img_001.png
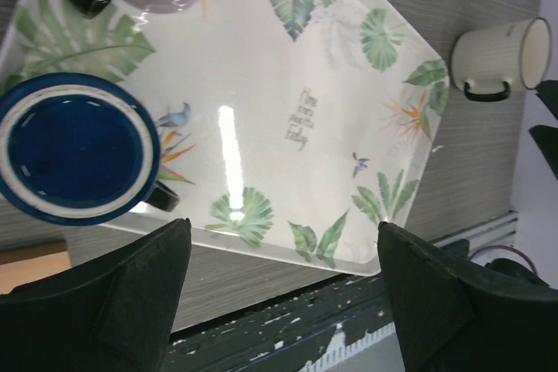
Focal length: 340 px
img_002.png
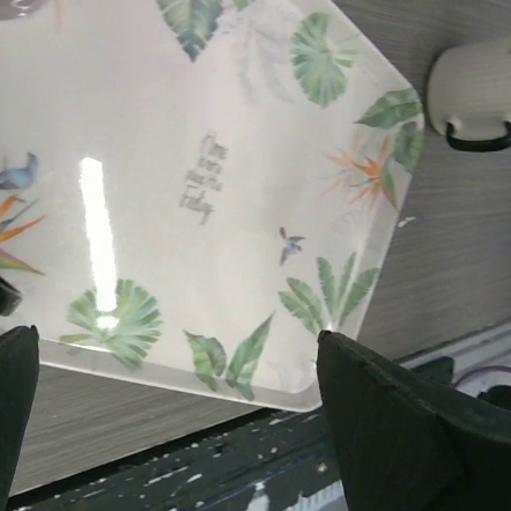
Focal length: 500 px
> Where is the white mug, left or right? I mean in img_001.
Right.
